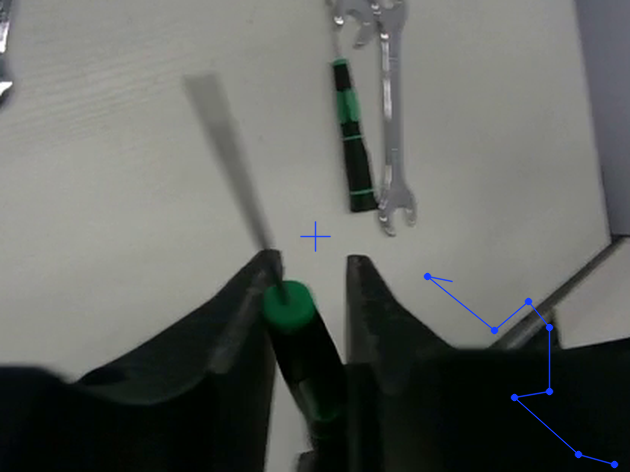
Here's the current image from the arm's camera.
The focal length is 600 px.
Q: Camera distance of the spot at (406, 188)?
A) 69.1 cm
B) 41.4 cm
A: B
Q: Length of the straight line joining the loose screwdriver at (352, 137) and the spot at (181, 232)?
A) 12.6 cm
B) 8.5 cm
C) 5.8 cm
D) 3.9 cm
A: A
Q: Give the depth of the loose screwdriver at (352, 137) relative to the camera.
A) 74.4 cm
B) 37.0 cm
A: B
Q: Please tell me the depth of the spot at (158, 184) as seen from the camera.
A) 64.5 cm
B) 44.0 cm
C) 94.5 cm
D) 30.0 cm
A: D
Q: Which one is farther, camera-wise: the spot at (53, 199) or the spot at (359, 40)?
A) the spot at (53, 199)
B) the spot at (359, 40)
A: B
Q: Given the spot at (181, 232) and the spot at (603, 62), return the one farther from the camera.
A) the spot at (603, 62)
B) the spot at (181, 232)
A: A
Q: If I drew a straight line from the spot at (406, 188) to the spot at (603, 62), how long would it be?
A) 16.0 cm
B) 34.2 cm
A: B
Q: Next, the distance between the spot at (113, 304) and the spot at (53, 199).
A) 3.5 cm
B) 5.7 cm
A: B
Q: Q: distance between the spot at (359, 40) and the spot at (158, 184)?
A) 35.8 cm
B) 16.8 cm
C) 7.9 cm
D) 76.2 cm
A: B
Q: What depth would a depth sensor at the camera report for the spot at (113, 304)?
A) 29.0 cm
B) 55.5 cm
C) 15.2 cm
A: A
